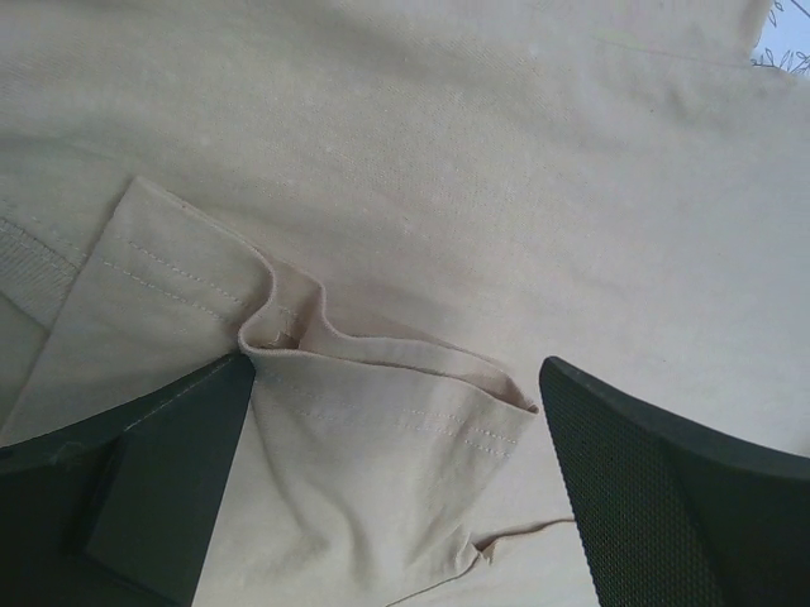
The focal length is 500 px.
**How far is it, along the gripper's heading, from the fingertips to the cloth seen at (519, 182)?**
5.8 cm

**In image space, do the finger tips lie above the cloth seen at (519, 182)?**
no

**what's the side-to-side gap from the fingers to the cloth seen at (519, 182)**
4.3 cm to the right

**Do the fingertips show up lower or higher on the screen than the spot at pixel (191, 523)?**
higher

